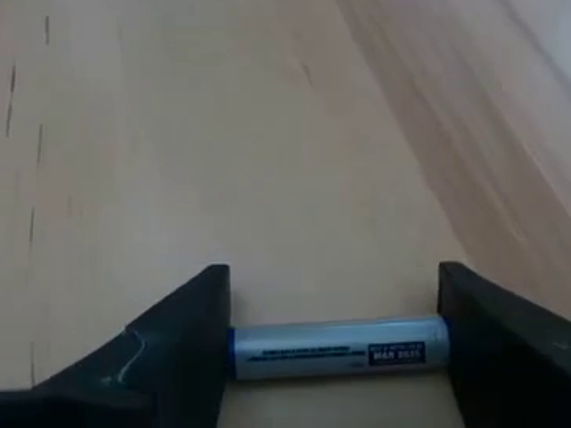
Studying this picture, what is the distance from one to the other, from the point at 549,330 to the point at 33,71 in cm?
13.9

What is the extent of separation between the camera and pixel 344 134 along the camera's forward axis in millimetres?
127

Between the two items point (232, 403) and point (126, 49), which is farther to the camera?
point (126, 49)

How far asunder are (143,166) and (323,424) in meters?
0.07

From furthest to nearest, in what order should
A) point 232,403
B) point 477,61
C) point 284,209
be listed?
point 477,61
point 284,209
point 232,403

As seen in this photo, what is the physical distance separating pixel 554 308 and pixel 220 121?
0.285 feet

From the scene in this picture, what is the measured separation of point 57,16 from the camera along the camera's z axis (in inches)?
5.94

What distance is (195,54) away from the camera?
14.2cm

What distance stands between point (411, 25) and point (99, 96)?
89mm

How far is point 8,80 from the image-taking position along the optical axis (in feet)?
0.45

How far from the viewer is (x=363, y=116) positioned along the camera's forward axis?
0.13 metres

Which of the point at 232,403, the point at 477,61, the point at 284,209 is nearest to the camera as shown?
the point at 232,403

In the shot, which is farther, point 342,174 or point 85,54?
point 85,54

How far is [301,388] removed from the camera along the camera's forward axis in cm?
9.7

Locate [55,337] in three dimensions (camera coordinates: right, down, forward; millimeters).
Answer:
(-47, 25, 104)

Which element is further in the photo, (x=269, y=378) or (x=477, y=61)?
(x=477, y=61)

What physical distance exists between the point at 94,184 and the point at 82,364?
0.07m

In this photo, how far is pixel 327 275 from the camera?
108 millimetres

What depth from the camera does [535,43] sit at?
0.462ft

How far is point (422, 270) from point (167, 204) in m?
0.06

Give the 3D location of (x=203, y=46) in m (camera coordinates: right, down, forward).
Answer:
(-0.023, -0.048, 0.143)

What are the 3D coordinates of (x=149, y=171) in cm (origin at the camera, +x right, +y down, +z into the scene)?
(-3.3, -1.0, 12.3)

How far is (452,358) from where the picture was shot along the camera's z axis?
0.10 m
